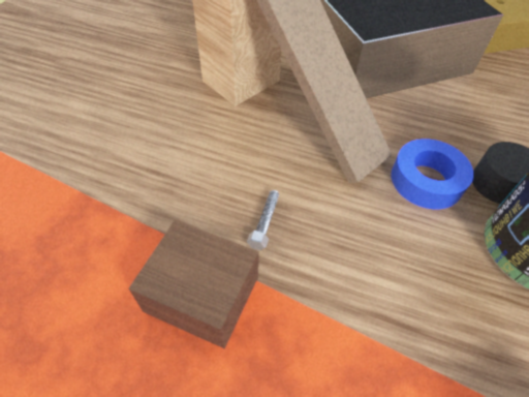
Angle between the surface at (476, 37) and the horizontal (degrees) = 90
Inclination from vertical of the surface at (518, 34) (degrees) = 0
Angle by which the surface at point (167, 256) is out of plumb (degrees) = 90
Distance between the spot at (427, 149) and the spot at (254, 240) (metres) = 0.162
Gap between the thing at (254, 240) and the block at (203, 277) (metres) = 0.020
